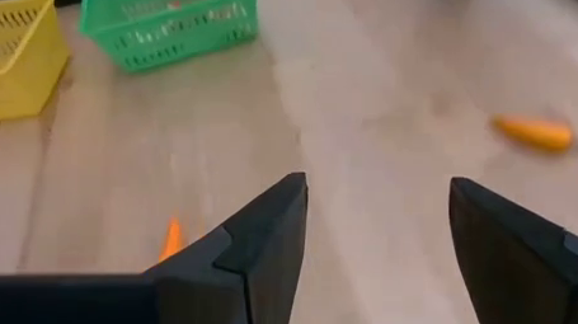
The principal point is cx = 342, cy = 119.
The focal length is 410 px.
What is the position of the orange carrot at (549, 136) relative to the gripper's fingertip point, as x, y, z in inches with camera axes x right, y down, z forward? (5.0, -0.3, 6.5)
